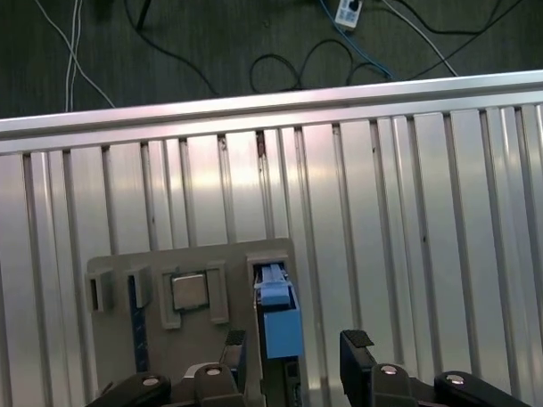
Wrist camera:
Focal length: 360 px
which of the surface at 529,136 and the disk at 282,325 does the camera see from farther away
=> surface at 529,136
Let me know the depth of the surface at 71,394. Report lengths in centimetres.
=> 35.0
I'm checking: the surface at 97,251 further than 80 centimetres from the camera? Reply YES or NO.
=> NO
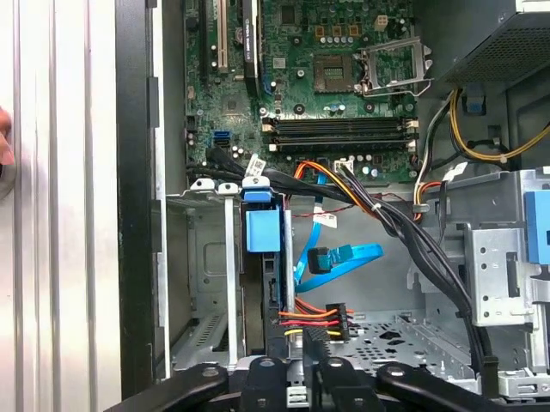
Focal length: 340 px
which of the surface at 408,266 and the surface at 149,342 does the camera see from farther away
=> surface at 408,266
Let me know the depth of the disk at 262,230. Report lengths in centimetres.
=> 21.5
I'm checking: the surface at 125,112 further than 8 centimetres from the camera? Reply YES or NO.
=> YES
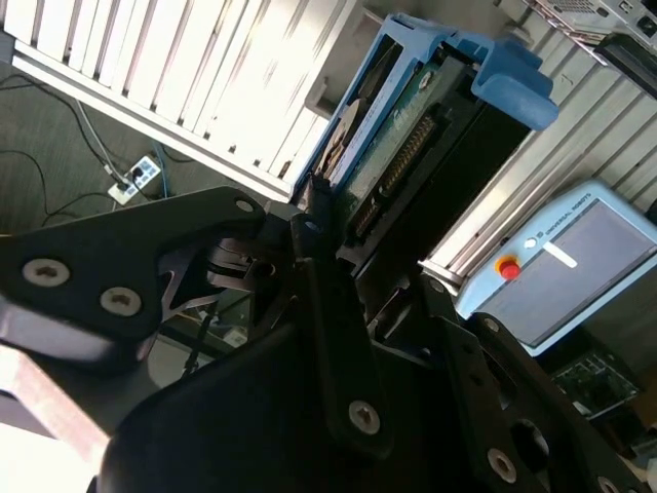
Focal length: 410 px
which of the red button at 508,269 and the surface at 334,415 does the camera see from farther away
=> red button at 508,269
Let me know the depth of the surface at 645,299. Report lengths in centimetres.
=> 177.1
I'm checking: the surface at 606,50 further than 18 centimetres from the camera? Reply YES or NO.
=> YES
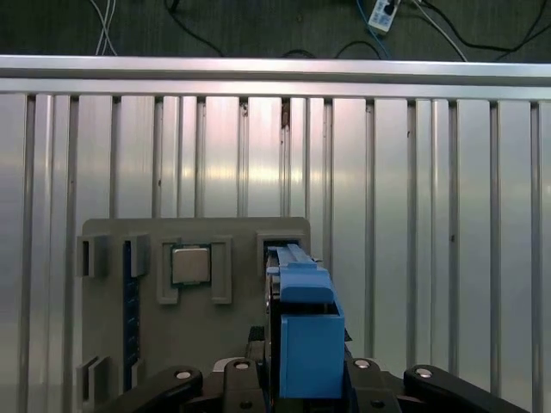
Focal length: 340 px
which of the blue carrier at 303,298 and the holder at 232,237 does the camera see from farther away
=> holder
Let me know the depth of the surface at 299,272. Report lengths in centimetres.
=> 12.7
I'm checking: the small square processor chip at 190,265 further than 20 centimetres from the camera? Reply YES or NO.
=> YES
